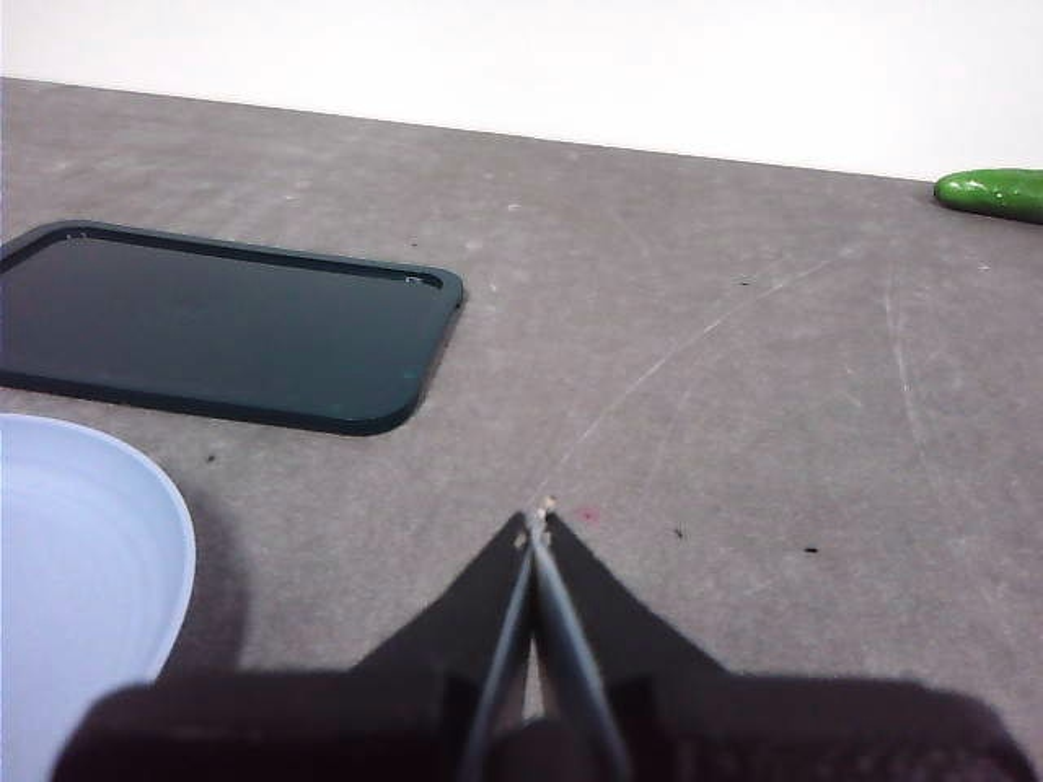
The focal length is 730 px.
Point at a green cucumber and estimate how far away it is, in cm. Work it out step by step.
Location: (986, 191)
Edge pixels: (988, 170), (988, 214)
Size in pixels = 214 − 170 = 44 px
Physical size ≈ 3.7 cm
Depth = focal length × physical size / size in pixels = 730 × 3.7 / 44 = 61.4 cm
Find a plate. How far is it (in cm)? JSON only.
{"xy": [100, 541], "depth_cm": 26.2}
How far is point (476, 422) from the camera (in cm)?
34.1
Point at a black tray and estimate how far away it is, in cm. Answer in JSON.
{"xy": [204, 326], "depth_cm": 37.9}
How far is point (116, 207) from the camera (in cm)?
50.3
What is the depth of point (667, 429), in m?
0.35
